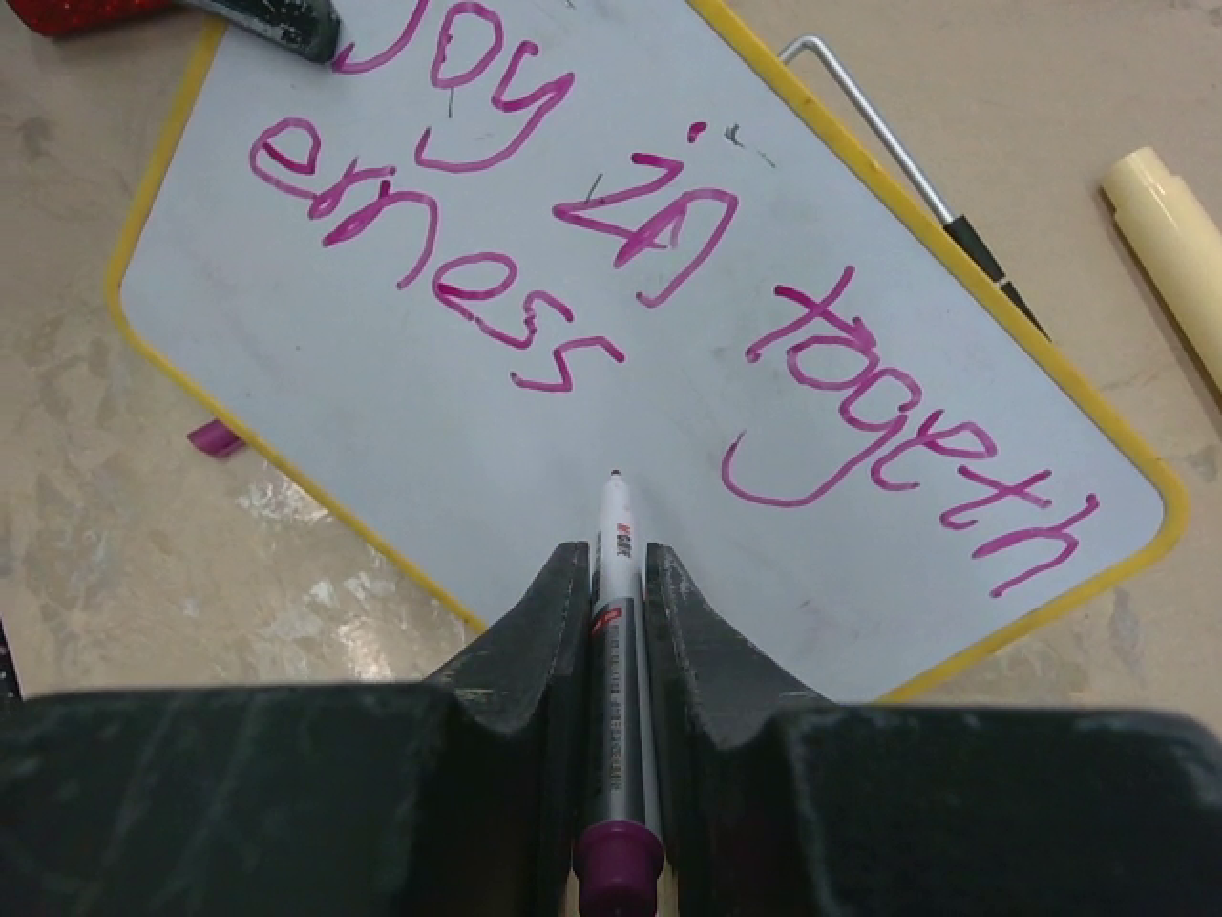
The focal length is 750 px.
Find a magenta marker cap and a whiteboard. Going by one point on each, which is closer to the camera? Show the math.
Magenta marker cap: pixel (617, 858), depth ≈ 8.1 cm
Whiteboard: pixel (503, 258), depth ≈ 21.8 cm
Compare the depths: 8.1 < 21.8
Closer to the camera: magenta marker cap
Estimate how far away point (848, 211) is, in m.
0.192
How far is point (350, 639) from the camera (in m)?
0.313
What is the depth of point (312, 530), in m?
0.321
